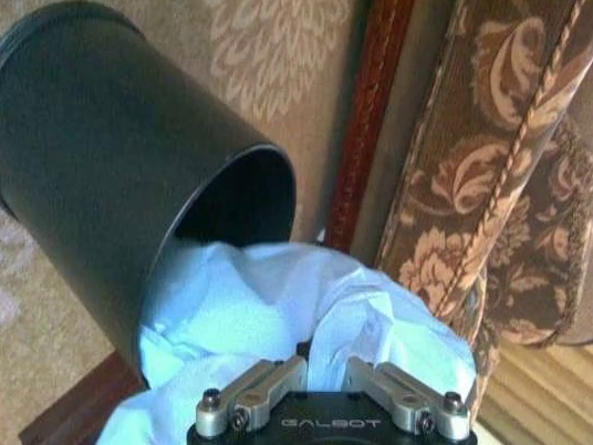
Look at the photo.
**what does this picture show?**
a wrist camera view of a robot gripper at a pale bluish-white bag or sheet that runs into the mouth of a dark container.

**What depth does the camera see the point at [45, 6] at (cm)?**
37.2

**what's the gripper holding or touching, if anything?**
it seems to be gripping the thin, pale bluish-white material.

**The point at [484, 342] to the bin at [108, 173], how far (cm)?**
158.8

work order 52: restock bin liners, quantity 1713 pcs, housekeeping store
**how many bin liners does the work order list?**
1713 pcs

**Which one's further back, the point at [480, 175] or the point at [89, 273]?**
point at [480, 175]

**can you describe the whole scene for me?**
a dark, round container is on the left with its opening facing the middle, and pale bluish-white material spills out of it towards a gripper at the bottom. behind it there's a beige surface with a floral pattern and a strip of reddish-brown trim. brown patterned fabric with flowers and leaves hangs on the right.

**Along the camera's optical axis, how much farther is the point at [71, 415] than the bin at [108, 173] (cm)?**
29.6

